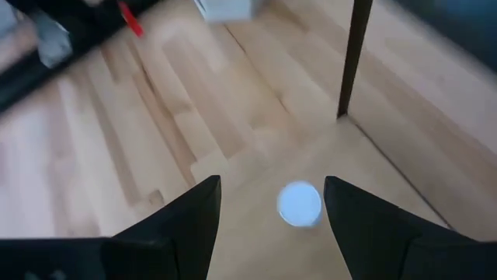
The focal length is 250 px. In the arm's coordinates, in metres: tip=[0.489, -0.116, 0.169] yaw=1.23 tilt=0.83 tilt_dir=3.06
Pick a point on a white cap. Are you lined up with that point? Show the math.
White cap: pixel (299, 198)
Going straight down, the gripper lands at: (289, 206)
Gap right in the picture ≈ 0.006 m
Gap up in the picture ≈ 0.004 m
Picture right, in the arm's axes = (cos(yaw), sin(yaw)) = (cos(1.23), sin(1.23)) = (0.334, 0.942)
Picture up, in the arm's axes = (-sin(yaw), cos(yaw)) = (-0.942, 0.334)
Move = gap right × picture right + gap up × picture up = 0.006 × (0.334, 0.942) + 0.004 × (-0.942, 0.334) = (-0.002, 0.007) m
Goal = tip + move = (0.489, -0.116) + (-0.002, 0.007) = (0.487, -0.109) m
Distance to move = √((-0.002)² + 0.007²) = 0.007 m
Lined up (within 0.02 m)? 0.007 < 0.02, so yes
